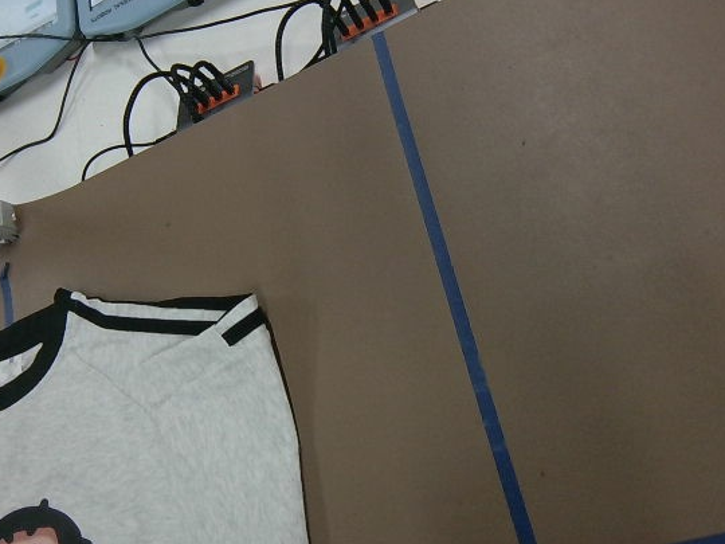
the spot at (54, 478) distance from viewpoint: 51 cm
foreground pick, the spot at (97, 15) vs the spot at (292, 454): the spot at (292, 454)
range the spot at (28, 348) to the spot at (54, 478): 12 cm
